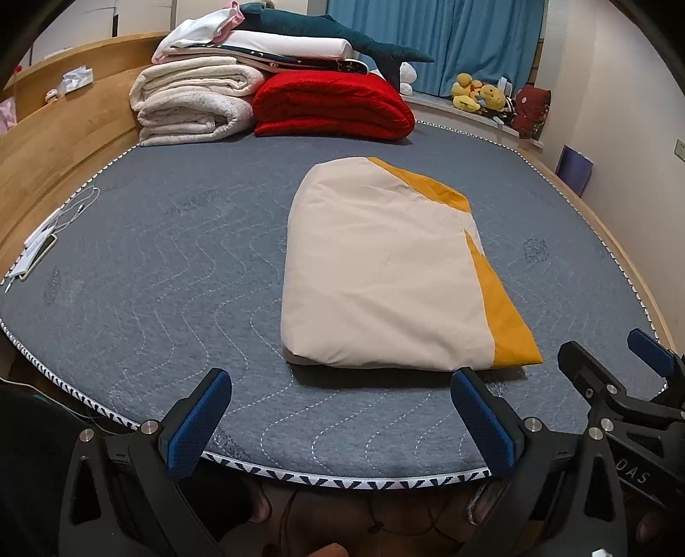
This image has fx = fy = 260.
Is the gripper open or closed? It is open.
between the grey mattress at (150, 265) and the spot at pixel (467, 128) which is further from camera The spot at pixel (467, 128).
how far away is the spot at pixel (228, 131) from the camera in this shot
Report lengths in cm. 59.4 cm.
For this image, determine the depth of the spot at pixel (425, 403). Report lengths in cm. 20.9 cm.
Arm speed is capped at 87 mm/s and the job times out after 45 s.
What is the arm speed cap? The arm speed cap is 87 mm/s.
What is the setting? It is a bedroom with a large rounded bed.
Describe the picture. Gripper jaws with blue pads face a cream and yellow fabric item on a rounded grey bed, with folded bedding stacked at the back and blue curtains behind.
How far does the spot at pixel (483, 139) lie from the point of view of this shot? Report lengths in cm. 109.2 cm.
